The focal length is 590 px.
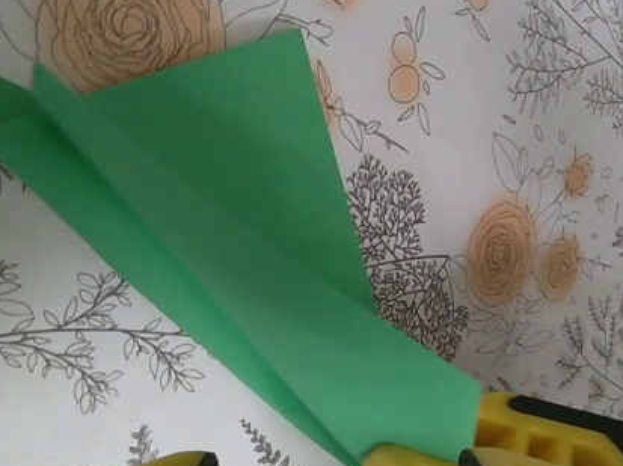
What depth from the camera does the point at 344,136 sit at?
0.17m

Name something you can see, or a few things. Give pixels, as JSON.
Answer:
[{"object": "paper plane", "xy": [234, 231]}]

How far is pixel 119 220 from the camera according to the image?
0.13 m

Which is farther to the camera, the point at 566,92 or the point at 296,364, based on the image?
the point at 566,92

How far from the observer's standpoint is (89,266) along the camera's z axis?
0.13 metres

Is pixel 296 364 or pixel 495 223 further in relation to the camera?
pixel 495 223

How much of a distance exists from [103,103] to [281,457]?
0.11 m

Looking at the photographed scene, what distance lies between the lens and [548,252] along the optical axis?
0.23m

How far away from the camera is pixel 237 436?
0.518 feet

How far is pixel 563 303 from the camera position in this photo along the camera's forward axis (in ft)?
0.81

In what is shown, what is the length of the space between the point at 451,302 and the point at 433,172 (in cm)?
4.7

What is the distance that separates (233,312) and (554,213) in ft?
0.51

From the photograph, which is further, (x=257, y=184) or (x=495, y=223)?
(x=495, y=223)

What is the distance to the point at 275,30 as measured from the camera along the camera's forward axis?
148 mm

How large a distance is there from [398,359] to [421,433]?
21 millimetres

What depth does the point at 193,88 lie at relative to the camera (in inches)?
5.38

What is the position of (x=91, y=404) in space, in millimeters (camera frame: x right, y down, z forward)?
(-50, 39, 133)

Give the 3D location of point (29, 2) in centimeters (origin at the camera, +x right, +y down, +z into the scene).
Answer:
(-5.5, -4.5, 11.6)
